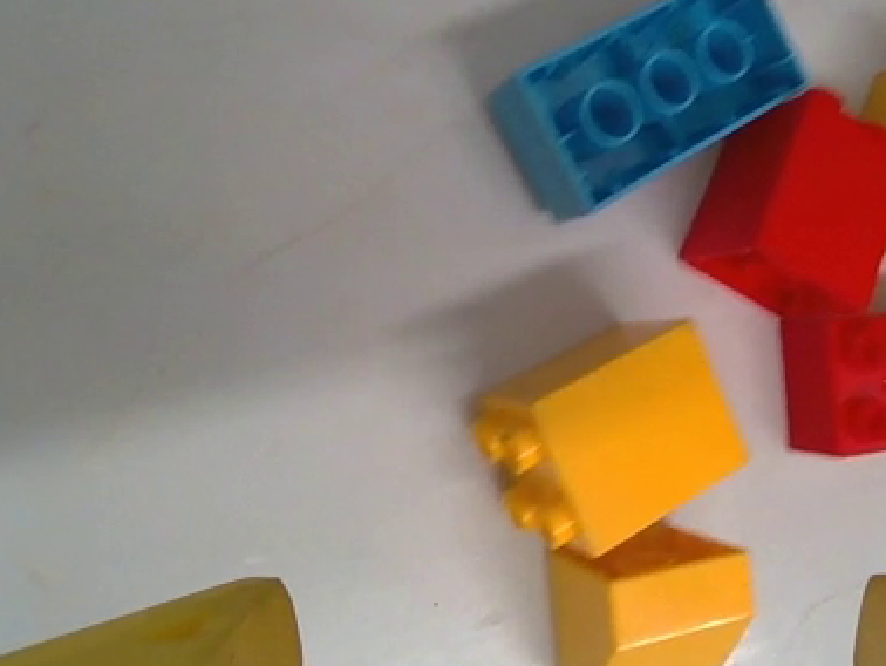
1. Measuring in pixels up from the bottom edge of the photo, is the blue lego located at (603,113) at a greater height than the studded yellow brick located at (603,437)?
yes
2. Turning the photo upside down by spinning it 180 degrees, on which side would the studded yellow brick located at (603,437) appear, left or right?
left
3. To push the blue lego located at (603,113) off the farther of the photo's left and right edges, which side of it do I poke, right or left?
right
